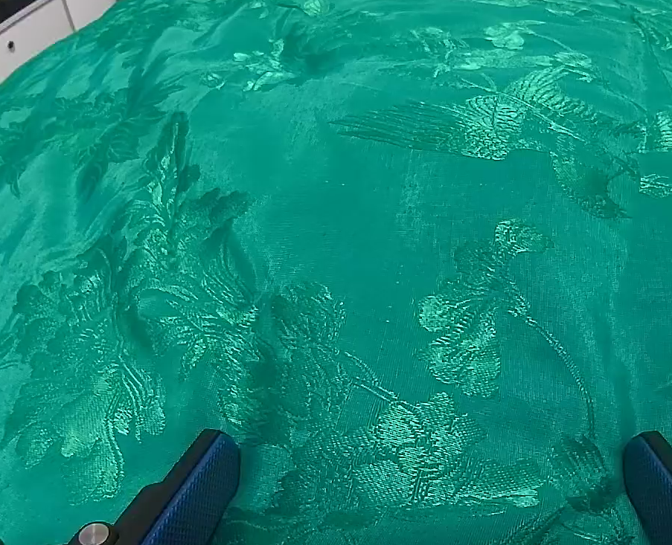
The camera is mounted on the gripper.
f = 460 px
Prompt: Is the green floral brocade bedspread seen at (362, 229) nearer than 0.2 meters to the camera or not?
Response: yep

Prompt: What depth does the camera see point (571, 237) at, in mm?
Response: 113 millimeters

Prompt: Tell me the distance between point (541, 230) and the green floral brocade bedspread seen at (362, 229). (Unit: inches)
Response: 2 inches

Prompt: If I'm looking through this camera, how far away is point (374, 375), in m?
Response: 0.10 meters

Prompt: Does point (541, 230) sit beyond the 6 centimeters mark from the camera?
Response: yep

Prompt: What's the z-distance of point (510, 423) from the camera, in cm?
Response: 8 centimeters

